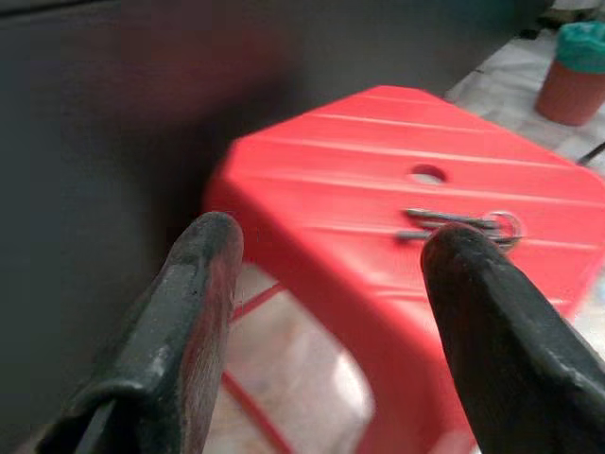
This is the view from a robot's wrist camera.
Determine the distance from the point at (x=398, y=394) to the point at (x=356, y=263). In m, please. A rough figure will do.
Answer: That's roughly 0.09 m.
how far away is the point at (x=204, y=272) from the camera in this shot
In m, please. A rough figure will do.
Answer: Estimated at 0.07 m.
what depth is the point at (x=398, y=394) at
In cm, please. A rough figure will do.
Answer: Estimated at 24 cm.
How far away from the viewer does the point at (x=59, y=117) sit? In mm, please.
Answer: Roughly 225 mm from the viewpoint.
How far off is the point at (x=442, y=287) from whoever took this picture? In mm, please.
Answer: It's roughly 89 mm from the lens.
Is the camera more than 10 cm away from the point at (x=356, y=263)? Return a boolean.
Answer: True
